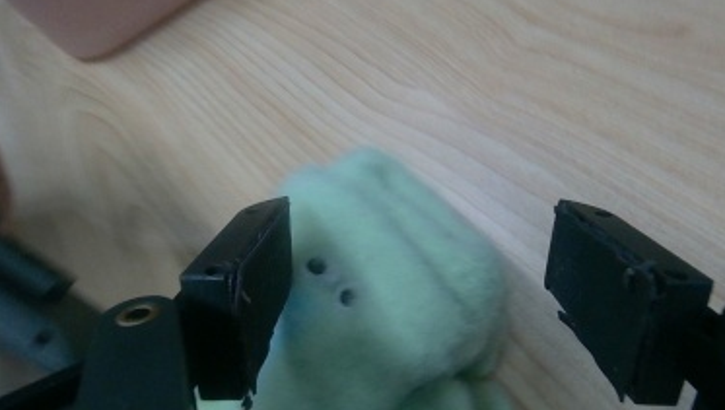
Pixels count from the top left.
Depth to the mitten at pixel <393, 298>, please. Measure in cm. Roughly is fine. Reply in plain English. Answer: The z-distance from the camera to the mitten at pixel <393, 298> is 11 cm.
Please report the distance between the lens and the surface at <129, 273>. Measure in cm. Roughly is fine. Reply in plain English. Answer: The surface at <129, 273> sits 18 cm from the camera.
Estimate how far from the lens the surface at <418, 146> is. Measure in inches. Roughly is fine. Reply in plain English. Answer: The distance from the camera to the surface at <418, 146> is 7 in.
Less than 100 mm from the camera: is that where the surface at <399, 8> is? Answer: No
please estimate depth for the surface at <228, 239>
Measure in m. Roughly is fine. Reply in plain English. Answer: Along the camera's viewing axis, the surface at <228, 239> is 0.08 m out.
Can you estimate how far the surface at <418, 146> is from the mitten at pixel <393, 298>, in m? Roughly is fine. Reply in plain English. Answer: The Euclidean distance from the mitten at pixel <393, 298> to the surface at <418, 146> measures 0.08 m.
